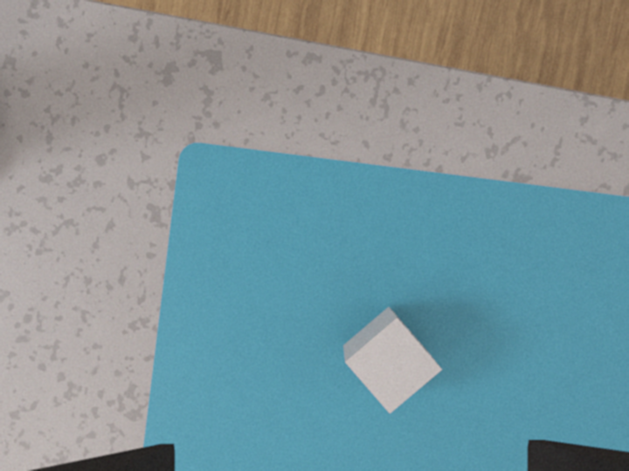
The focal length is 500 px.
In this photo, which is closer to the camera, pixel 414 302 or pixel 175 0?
pixel 414 302

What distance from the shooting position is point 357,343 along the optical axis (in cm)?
29.1

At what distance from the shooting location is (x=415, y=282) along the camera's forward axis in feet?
1.02

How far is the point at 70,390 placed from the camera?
32.1 centimetres

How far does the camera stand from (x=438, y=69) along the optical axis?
1.014 ft

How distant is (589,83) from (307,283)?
885 millimetres

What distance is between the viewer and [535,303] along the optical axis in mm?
310

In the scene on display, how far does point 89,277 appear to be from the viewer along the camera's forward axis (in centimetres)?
31.9

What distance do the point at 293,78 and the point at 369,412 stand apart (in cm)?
21.6

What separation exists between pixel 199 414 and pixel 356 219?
6.31 inches

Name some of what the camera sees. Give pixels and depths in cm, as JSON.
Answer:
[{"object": "cube", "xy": [390, 360], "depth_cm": 27.5}]

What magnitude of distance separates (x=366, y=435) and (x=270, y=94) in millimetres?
224

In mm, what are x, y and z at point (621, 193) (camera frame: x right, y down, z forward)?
(190, -26, 307)

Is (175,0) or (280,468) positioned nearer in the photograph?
(280,468)

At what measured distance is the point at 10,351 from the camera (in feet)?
1.05

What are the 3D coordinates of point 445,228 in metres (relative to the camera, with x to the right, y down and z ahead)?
(0.082, -0.004, 0.310)

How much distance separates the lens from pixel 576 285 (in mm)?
309
